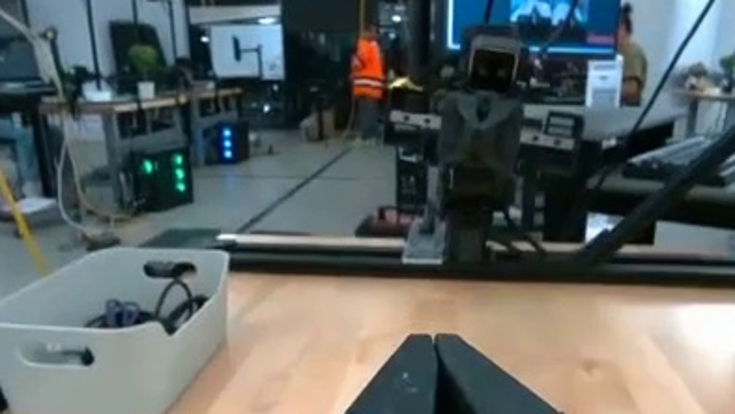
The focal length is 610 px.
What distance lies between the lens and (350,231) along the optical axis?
13.376 ft

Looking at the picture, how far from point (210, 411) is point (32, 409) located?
128mm

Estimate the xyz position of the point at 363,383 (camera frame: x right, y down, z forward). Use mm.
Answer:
(-3, 148, 498)

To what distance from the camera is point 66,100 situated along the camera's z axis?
4.310 metres

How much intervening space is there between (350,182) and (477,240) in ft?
15.666

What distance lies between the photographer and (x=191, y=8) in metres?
5.951

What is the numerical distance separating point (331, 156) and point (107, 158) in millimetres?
2423

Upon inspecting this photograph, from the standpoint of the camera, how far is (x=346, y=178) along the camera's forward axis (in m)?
5.659

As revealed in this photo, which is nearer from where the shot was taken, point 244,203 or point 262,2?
point 244,203

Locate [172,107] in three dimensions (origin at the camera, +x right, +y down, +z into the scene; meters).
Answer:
(-1.759, -0.887, 5.606)

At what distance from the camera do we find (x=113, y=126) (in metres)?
4.637

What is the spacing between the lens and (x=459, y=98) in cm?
55.9

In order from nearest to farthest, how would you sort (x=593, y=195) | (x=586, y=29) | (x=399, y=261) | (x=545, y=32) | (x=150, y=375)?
(x=150, y=375) → (x=399, y=261) → (x=593, y=195) → (x=545, y=32) → (x=586, y=29)

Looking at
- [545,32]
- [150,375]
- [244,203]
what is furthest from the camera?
[244,203]

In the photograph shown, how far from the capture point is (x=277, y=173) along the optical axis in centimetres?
603.7

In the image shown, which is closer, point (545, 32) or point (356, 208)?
point (545, 32)

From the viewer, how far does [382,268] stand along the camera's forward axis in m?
0.760

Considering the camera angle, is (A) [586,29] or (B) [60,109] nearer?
(A) [586,29]

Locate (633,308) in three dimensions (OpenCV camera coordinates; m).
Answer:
(0.291, 0.111, 0.651)

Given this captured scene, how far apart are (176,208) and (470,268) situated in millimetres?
4332

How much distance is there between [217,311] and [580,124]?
0.373 m

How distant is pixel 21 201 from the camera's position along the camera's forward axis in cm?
452.0

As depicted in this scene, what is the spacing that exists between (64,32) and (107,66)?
17.06 inches
